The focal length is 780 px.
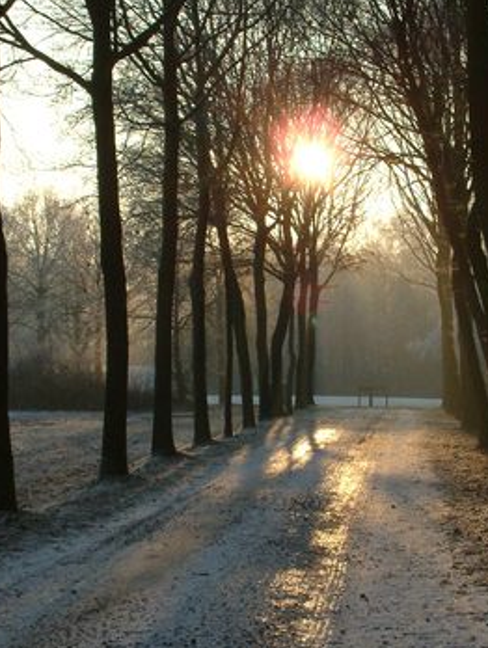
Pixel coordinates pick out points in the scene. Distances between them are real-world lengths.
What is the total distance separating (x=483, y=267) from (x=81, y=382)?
25.1 m

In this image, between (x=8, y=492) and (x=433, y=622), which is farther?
(x=8, y=492)

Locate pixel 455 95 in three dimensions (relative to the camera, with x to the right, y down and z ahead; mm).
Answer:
(3919, -4226, 13888)

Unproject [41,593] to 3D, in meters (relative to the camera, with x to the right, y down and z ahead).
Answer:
(-1.41, 1.88, 5.97)

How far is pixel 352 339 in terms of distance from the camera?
242 ft

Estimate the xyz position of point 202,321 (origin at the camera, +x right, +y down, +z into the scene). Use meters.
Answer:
(-0.91, -0.09, 17.58)

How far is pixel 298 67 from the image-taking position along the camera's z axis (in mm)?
20498

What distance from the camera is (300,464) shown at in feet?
43.9

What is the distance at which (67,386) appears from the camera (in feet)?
114

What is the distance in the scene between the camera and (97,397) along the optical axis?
114 ft

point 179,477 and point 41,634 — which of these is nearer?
point 41,634

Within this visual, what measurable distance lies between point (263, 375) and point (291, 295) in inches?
178

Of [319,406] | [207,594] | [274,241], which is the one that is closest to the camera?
[207,594]

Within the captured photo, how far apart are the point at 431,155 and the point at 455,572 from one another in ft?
32.7

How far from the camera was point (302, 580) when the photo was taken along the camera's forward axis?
607 centimetres

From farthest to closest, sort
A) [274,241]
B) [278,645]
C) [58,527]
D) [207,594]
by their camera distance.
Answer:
[274,241]
[58,527]
[207,594]
[278,645]

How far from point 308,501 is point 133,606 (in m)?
4.31

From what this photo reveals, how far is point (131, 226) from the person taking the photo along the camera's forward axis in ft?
91.2

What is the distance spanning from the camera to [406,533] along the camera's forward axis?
25.3 feet

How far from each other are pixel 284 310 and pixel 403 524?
66.7 feet

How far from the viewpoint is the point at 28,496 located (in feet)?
36.2

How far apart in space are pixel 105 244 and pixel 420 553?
697cm
